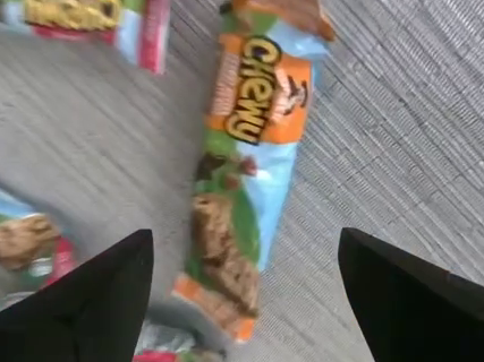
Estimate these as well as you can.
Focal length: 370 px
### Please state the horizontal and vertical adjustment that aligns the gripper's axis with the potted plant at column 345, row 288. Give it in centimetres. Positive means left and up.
can't see any potted plant

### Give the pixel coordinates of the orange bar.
column 239, row 155

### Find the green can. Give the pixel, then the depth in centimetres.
no green can in view

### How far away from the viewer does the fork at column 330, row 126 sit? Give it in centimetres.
not found

